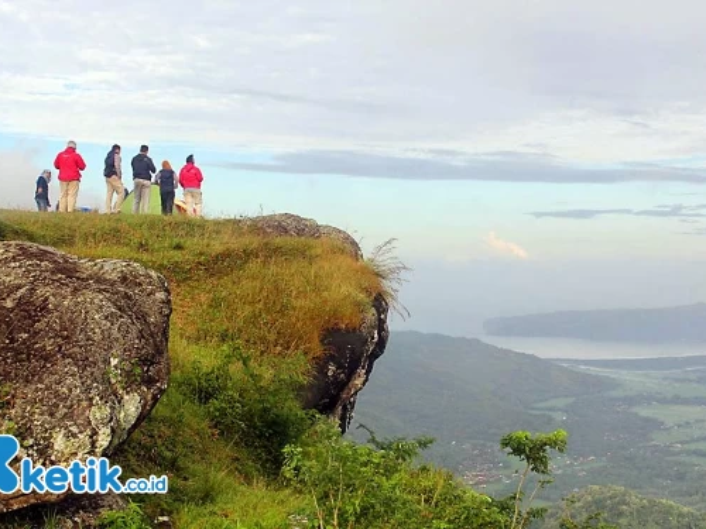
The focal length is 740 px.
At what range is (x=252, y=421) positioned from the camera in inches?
515

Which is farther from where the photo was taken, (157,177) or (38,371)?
(157,177)

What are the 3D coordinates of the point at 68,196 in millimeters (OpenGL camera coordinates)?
(-10517, 2503, -27184)

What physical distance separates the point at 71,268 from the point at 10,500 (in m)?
3.13

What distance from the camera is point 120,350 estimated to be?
8432mm

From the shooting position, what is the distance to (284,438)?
510 inches

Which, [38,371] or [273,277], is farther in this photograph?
[273,277]

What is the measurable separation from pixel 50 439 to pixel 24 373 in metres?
0.81

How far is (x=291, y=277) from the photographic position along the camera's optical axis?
64.2 feet

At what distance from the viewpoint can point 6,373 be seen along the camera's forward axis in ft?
25.5

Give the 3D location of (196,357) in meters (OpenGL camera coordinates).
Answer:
(-3.13, -1.87, -14.75)

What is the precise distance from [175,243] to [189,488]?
538 inches

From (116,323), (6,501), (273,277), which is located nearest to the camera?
(6,501)

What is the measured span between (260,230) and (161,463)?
59.9 ft

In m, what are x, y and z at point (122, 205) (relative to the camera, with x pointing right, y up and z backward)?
(-9.89, 2.54, -31.52)

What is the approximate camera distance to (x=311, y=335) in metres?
17.3

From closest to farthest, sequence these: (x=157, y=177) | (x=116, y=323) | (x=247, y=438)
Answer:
(x=116, y=323) < (x=247, y=438) < (x=157, y=177)

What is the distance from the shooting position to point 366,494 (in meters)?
8.20

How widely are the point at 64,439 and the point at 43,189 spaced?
1029 inches

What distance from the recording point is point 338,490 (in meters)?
8.30

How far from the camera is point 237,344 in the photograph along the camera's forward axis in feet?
45.7

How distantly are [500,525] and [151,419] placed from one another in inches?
213

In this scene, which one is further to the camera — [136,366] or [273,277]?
[273,277]
